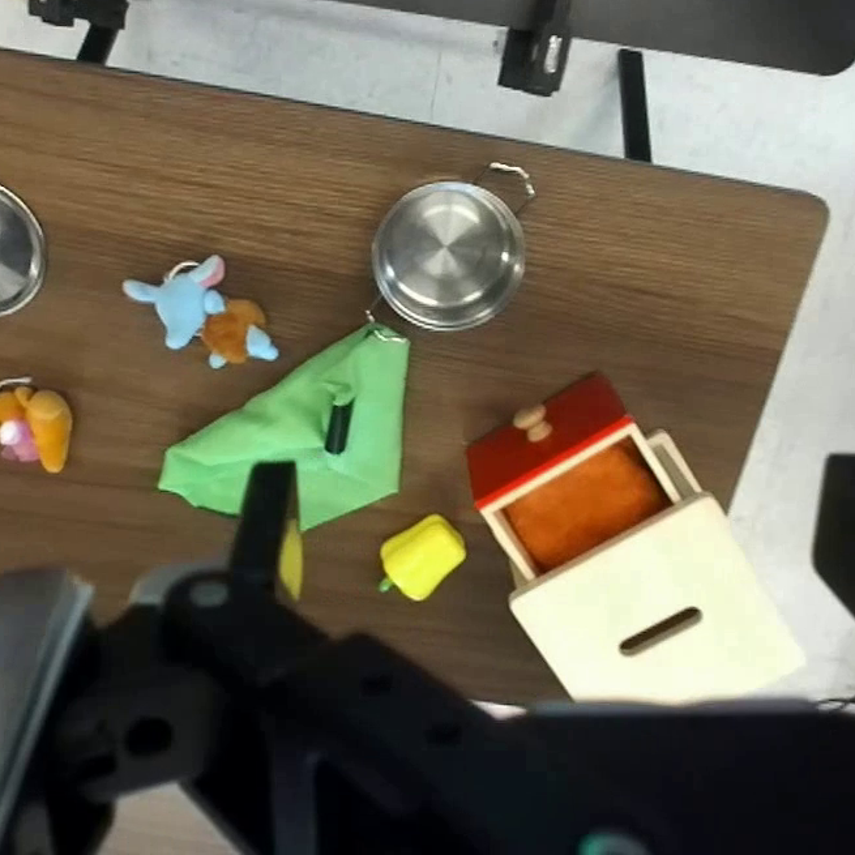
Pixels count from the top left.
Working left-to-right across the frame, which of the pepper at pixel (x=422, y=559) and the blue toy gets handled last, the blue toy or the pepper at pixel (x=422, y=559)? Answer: The pepper
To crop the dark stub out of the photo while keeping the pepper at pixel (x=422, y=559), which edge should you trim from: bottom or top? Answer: Top
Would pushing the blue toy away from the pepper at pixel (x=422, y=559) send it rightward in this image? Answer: No
